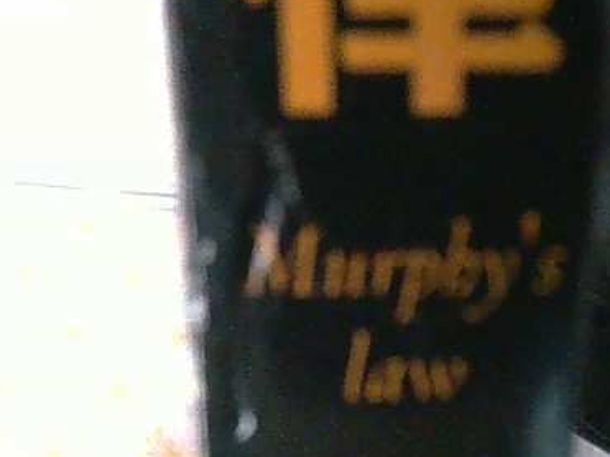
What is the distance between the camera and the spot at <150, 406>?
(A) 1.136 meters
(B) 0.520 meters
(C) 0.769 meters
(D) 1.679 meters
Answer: (C)
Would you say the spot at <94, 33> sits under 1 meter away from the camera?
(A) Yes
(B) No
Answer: (A)
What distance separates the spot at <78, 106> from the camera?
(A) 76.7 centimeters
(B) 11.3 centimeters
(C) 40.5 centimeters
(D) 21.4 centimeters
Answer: (A)
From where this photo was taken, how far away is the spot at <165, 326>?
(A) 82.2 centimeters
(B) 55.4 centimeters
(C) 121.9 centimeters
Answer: (A)
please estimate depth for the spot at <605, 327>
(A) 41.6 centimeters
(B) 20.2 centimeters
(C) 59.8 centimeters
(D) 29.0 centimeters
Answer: (B)
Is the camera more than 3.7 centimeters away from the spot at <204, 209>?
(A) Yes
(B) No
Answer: (A)
